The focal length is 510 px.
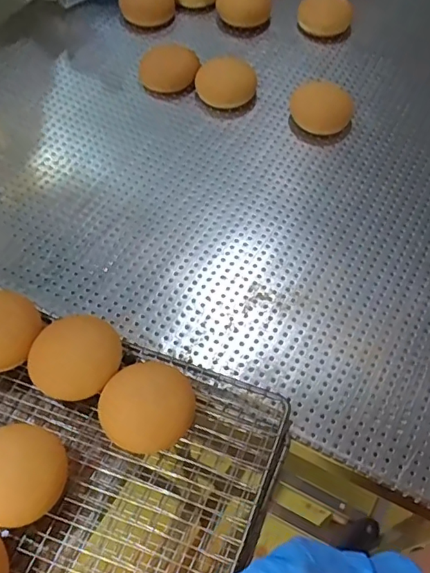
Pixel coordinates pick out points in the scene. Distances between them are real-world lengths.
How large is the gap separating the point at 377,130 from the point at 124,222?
1.496 ft

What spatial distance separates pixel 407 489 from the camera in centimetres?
51.7

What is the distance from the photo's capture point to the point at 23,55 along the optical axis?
40.41 inches

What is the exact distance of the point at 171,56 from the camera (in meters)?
0.946

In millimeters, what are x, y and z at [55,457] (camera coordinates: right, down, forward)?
(-159, 171, 510)

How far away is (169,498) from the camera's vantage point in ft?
1.688

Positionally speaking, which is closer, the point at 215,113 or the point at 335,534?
the point at 215,113

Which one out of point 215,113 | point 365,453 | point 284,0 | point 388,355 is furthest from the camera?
point 284,0

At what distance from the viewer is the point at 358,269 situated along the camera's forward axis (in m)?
0.704

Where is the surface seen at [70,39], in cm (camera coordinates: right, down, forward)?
(-26.2, -44.9, 103.3)

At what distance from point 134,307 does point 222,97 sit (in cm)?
43.2

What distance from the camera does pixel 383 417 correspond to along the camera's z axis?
0.568 m

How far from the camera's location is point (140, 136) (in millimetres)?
885

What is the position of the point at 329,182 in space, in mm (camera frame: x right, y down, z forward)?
(180, -160, 816)

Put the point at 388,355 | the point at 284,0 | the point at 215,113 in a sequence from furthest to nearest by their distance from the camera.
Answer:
the point at 284,0 → the point at 215,113 → the point at 388,355

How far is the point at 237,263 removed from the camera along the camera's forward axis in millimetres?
722

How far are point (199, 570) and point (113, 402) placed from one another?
7.45 inches

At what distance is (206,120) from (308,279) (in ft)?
1.194

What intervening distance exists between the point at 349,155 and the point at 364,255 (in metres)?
0.211

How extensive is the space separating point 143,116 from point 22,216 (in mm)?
279

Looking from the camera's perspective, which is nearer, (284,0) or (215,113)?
(215,113)

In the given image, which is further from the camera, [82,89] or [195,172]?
[82,89]

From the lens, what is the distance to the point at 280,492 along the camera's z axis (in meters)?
1.181
